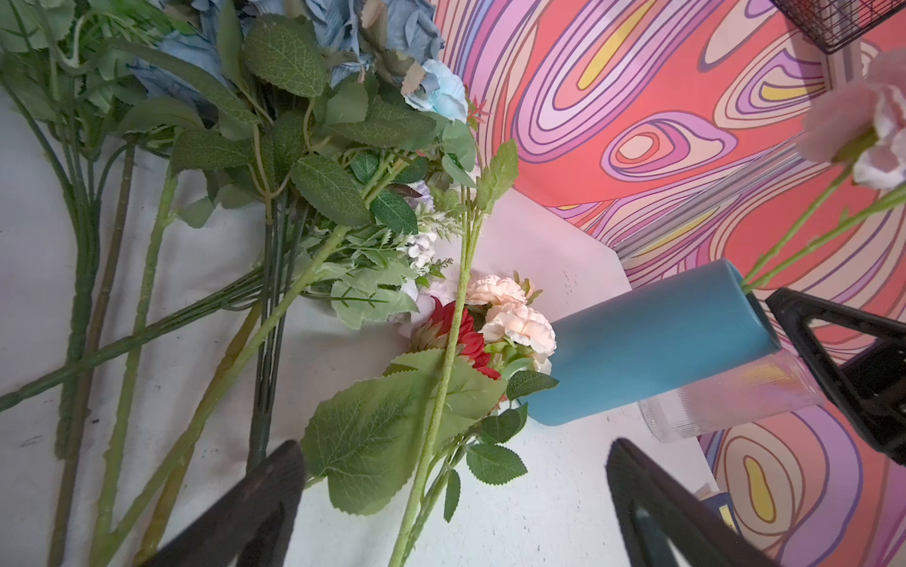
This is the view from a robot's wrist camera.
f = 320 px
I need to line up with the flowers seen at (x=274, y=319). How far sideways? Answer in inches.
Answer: 3.6 left
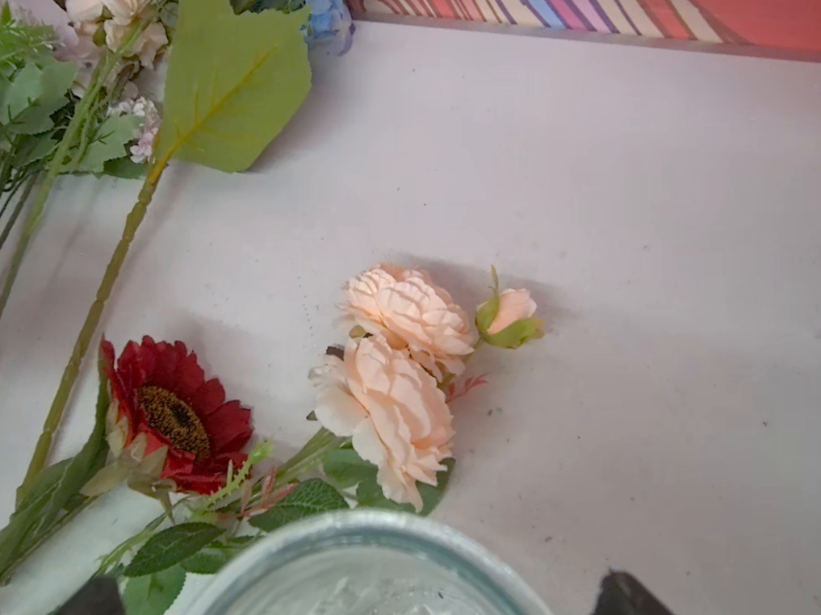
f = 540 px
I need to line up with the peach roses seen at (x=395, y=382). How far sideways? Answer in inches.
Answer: 0.7 right
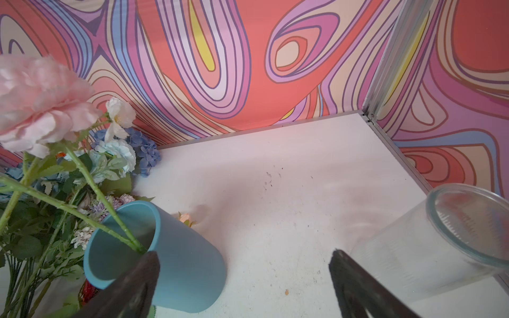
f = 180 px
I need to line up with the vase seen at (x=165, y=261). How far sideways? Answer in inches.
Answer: 2.8 left
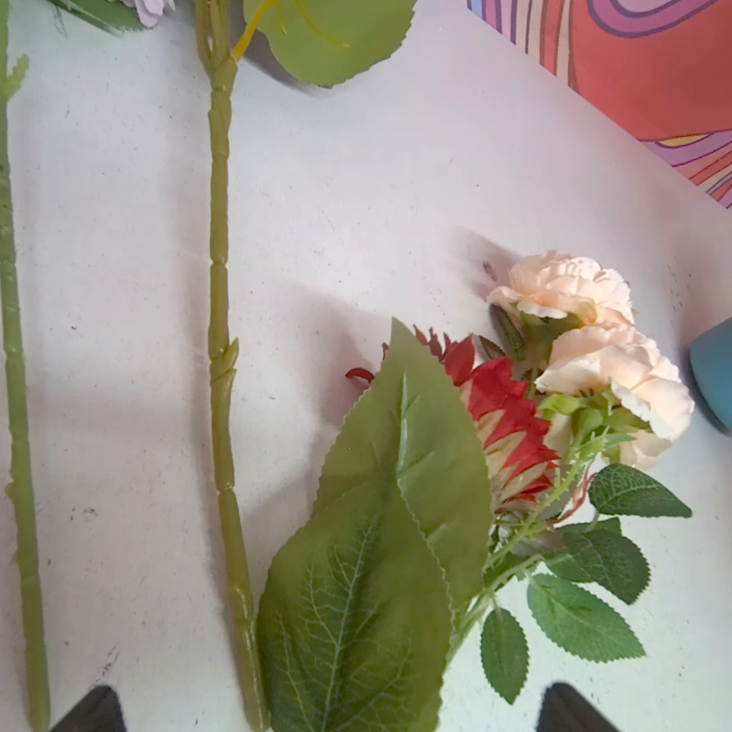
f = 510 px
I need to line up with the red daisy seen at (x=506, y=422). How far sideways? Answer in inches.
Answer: 2.4 right
